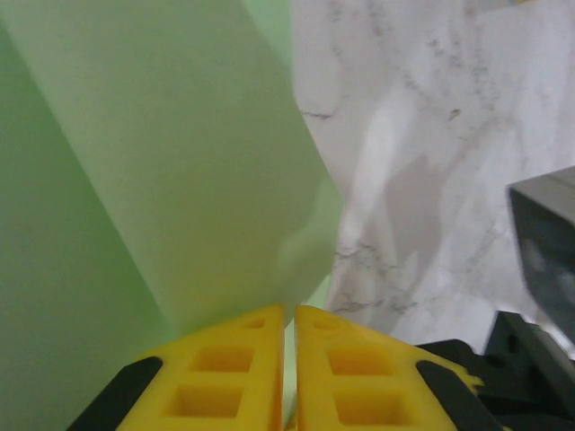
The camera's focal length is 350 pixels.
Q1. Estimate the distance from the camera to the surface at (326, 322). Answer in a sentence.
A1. Seen from the camera, the surface at (326, 322) lies at a depth of 0.080 meters.

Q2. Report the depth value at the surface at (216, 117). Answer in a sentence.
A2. The surface at (216, 117) sits 0.075 meters from the camera.

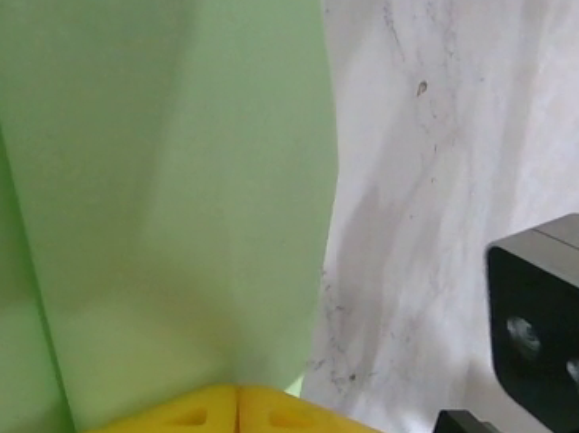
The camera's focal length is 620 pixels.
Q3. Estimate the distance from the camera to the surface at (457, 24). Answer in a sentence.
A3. Seen from the camera, the surface at (457, 24) lies at a depth of 0.278 meters.

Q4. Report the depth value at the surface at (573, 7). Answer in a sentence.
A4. The surface at (573, 7) sits 0.656 meters from the camera.

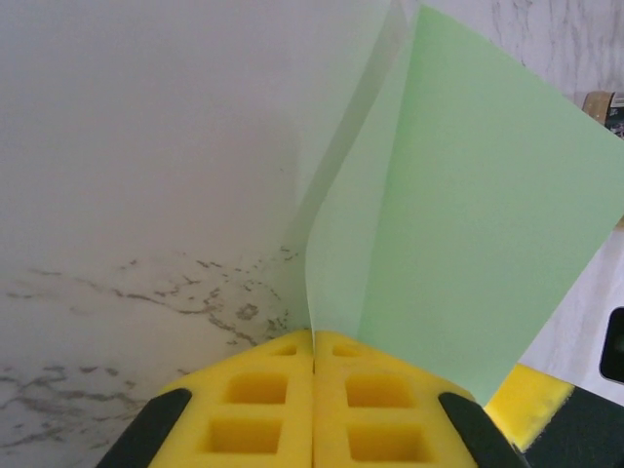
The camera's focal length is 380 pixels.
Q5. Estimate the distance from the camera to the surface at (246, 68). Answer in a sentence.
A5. Seen from the camera, the surface at (246, 68) lies at a depth of 0.077 meters.

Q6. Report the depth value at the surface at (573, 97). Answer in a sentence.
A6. The surface at (573, 97) sits 0.267 meters from the camera.

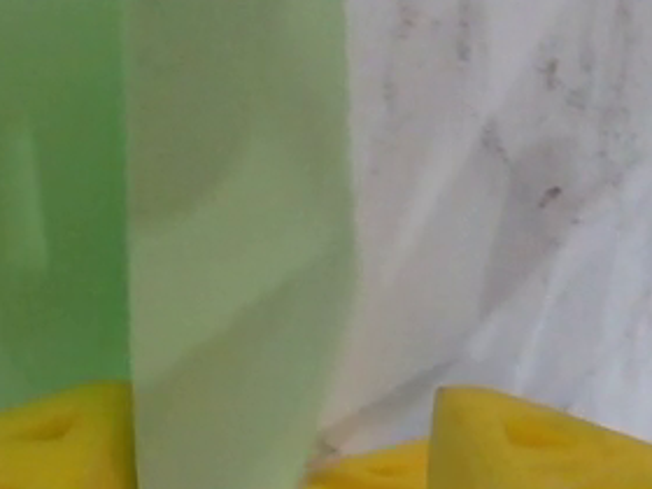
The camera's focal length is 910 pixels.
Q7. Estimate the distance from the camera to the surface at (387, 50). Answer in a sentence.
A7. Seen from the camera, the surface at (387, 50) lies at a depth of 0.151 meters.

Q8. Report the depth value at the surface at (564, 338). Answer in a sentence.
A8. The surface at (564, 338) sits 0.322 meters from the camera.

